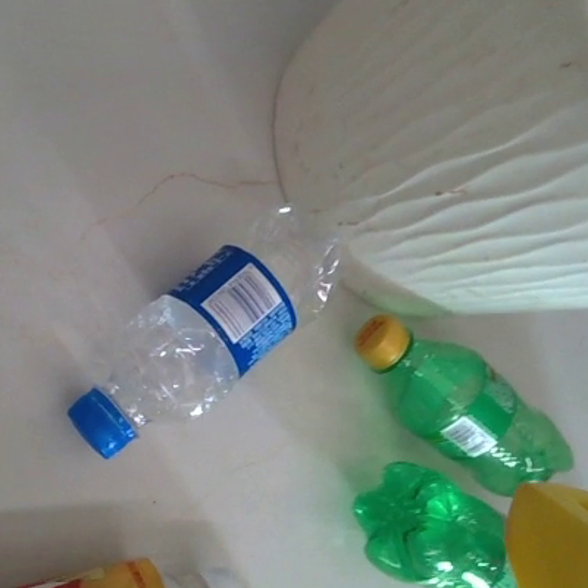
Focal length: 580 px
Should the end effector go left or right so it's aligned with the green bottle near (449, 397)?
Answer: right
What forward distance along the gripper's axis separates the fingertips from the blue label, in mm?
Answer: approximately 177 millimeters
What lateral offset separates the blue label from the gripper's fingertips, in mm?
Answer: left: 2 millimeters
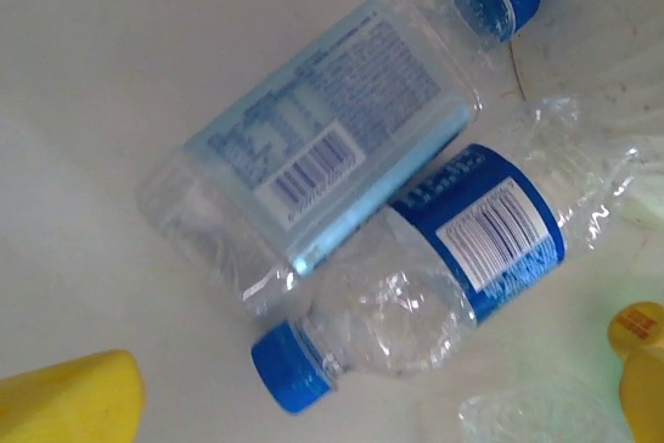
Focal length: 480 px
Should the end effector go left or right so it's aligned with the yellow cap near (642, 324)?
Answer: right
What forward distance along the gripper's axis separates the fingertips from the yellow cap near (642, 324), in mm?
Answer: approximately 93 millimeters
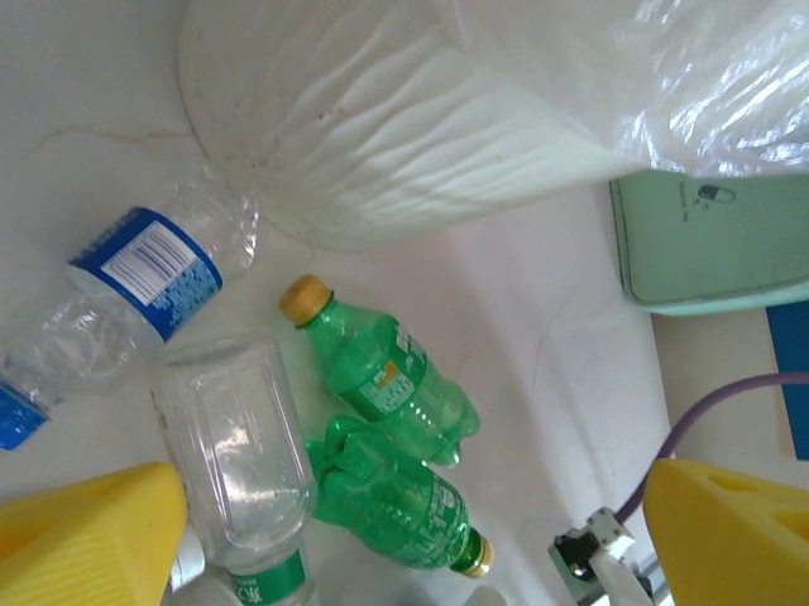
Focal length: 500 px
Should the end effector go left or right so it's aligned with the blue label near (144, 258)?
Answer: left
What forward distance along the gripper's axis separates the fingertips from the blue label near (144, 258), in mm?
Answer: approximately 138 millimeters
